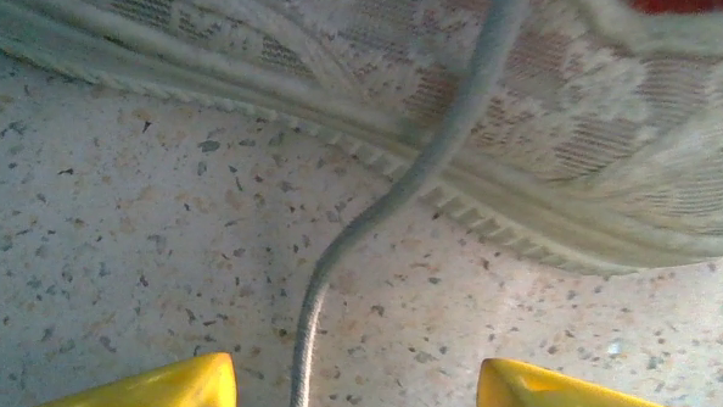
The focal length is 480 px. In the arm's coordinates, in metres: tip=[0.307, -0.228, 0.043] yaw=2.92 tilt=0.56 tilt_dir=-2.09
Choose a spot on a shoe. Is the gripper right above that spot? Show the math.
Shoe: at (334, 28)
Spot straight below the gripper: (334, 348)
Gap right in the image ≈ -0.008 m
Gap up in the image ≈ 0.061 m
Image right, in the arm's axes = (cos(yaw), sin(yaw)) = (cos(2.92), sin(2.92)) = (-0.976, 0.220)
Image up, in the arm's axes = (-sin(yaw), cos(yaw)) = (-0.220, -0.976)
Move = gap right × image right + gap up × image up = -0.008 × (-0.976, 0.220) + 0.061 × (-0.220, -0.976) = (-0.006, -0.061) m
Goal = tip + move = (0.307, -0.228) + (-0.006, -0.061) = (0.301, -0.289) m
Length of the move = √((-0.006)² + (-0.061)²) = 0.061 m
Lined up (within 0.02 m)? 0.061 ≥ 0.02, so no
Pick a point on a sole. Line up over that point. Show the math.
Sole: at (12, 12)
Spot straight below the gripper: (334, 348)
Gap right in the image ≈ -0.060 m
Gap up in the image ≈ 0.066 m
Image right, in the arm's axes = (cos(yaw), sin(yaw)) = (cos(2.92), sin(2.92)) = (-0.976, 0.220)
Image up, in the arm's axes = (-sin(yaw), cos(yaw)) = (-0.220, -0.976)
Move = gap right × image right + gap up × image up = -0.060 × (-0.976, 0.220) + 0.066 × (-0.220, -0.976) = (0.044, -0.078) m
Goal = tip + move = (0.307, -0.228) + (0.044, -0.078) = (0.351, -0.306) m
Length of the move = √(0.044² + (-0.078)²) = 0.090 m
Lined up before moving (within 0.02 m)? 0.090 ≥ 0.02, so no
